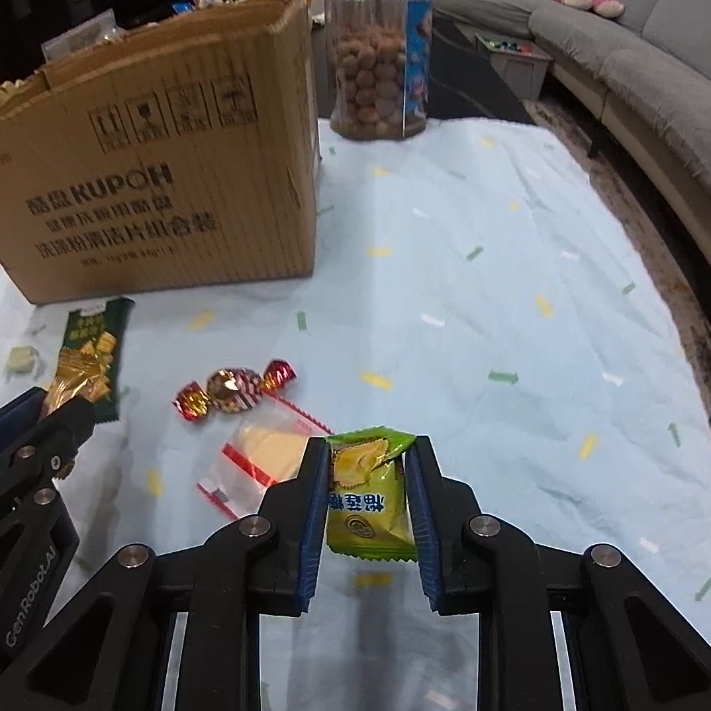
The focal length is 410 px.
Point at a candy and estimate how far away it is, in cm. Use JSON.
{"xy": [234, 389], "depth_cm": 18.5}
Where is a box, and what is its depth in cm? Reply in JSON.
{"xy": [157, 159], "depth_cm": 16.4}
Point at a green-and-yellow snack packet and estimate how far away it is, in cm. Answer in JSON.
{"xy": [367, 500], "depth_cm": 10.1}
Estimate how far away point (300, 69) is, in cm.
17.5
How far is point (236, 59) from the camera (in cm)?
13.1
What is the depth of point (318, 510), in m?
0.08
